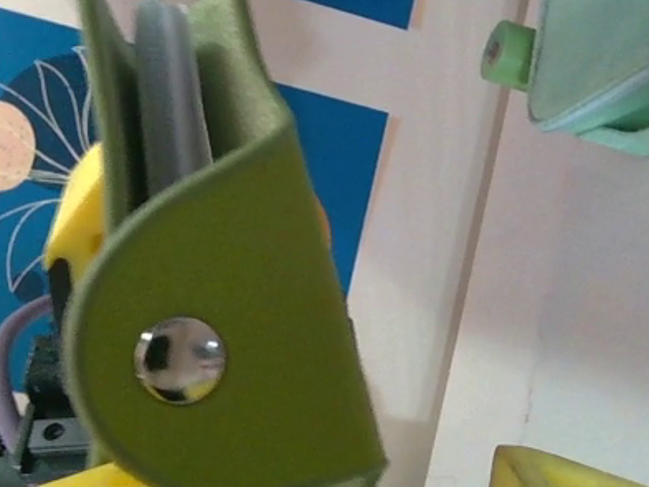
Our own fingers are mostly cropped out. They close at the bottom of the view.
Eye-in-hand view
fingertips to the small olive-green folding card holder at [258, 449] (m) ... 0.030
